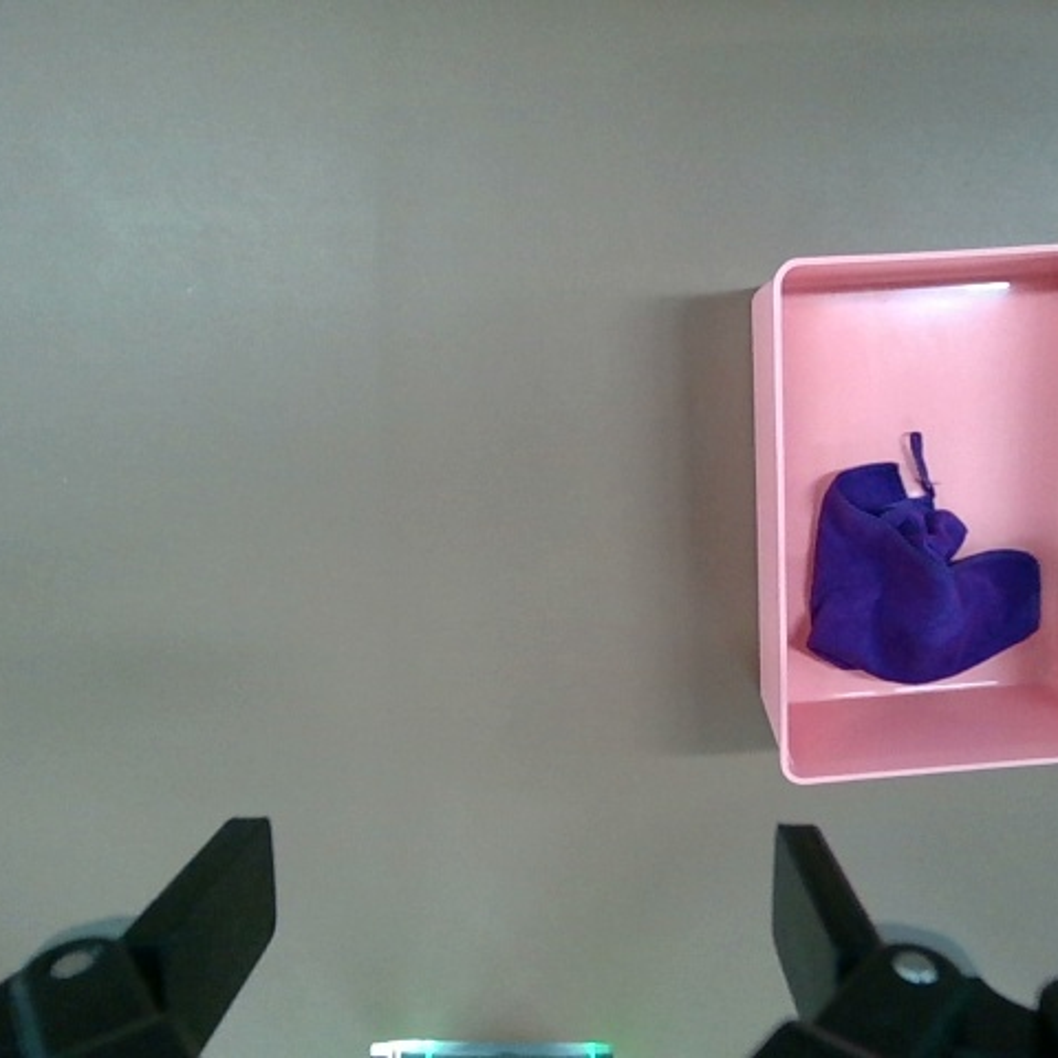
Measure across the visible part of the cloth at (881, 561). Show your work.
True span ≈ 16.2 cm
Edges: (822, 499), (977, 663)
Apparent span = √((977 − 822)² + (663 − 499)²) = 226 px
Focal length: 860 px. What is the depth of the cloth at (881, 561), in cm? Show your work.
Distance = focal length × true span / apparent span = 860 × 16.2 / 226 = 61.6 cm
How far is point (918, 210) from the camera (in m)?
0.559
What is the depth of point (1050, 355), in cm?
58.1
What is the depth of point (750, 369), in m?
0.580
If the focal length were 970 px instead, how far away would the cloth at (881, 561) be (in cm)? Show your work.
Distance = focal length × true span / apparent span = 970 × 16.2 / 226 = 69.5 cm
